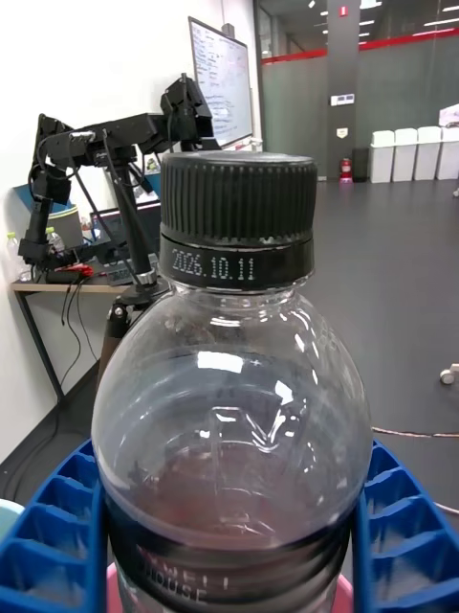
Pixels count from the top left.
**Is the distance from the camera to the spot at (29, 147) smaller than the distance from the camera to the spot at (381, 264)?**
Yes

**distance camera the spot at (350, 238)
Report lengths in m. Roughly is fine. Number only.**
3.7

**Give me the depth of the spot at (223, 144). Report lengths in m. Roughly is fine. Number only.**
3.3

